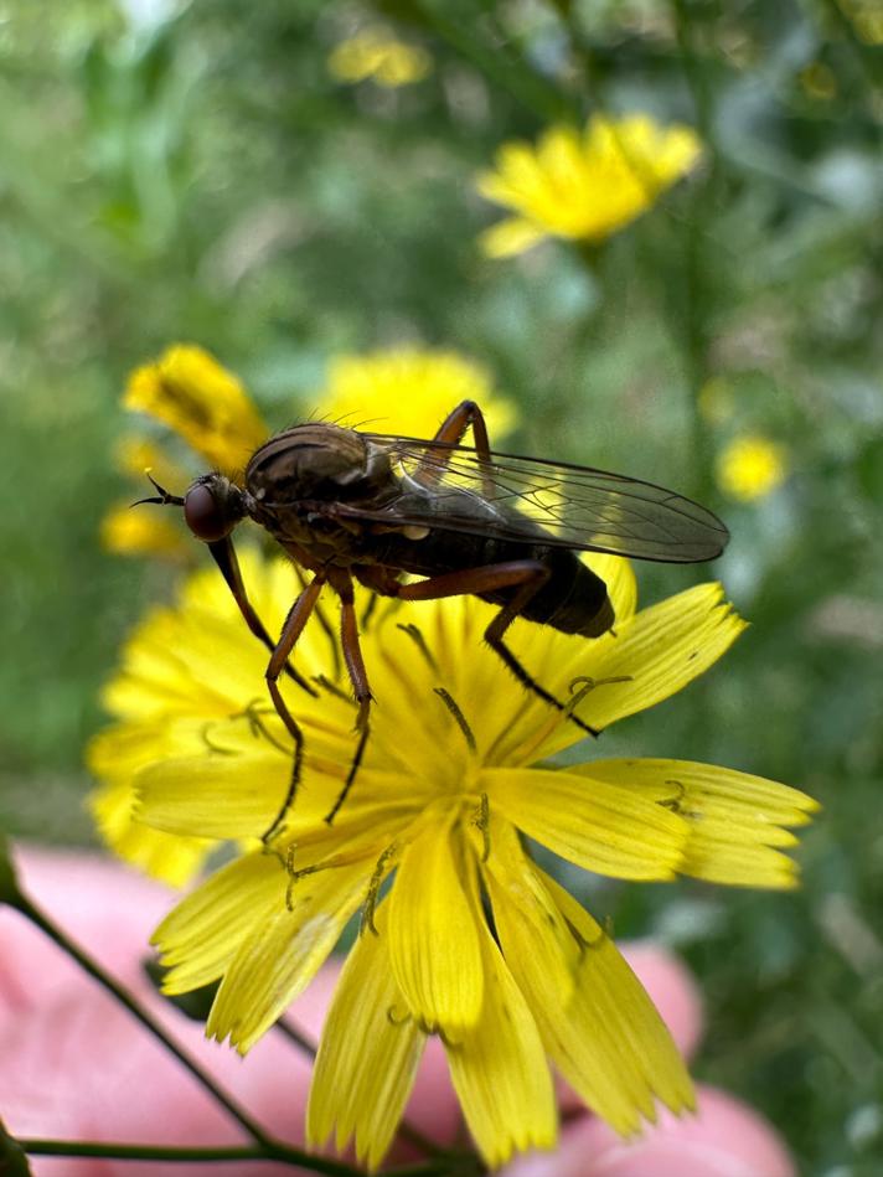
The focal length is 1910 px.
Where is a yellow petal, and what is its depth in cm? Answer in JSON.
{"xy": [594, 1013], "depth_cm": 4.2}
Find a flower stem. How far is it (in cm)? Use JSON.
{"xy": [243, 1152], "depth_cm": 4.5}
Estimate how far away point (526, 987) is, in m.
0.04
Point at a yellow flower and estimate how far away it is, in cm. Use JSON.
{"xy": [435, 846], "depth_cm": 4.5}
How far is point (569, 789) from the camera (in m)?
0.04
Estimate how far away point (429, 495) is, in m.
0.05
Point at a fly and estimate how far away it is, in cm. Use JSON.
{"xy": [435, 540], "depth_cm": 4.8}
